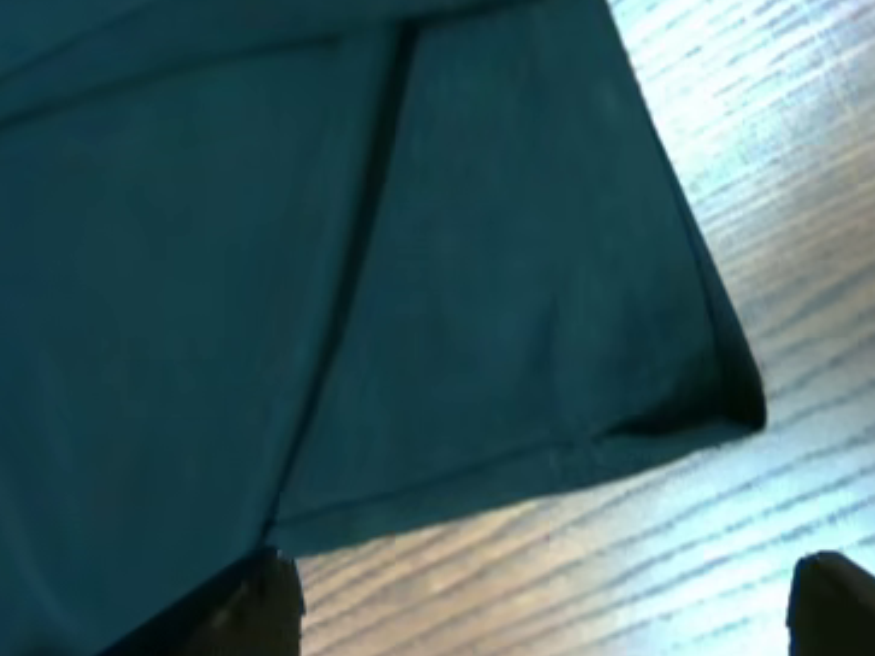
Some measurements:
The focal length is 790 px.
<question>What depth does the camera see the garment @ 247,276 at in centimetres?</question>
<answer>24.6cm.</answer>
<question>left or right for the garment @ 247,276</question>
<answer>Left.</answer>
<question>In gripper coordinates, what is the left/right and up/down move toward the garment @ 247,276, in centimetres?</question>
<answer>Left 9.4cm, then down 2.3cm.</answer>
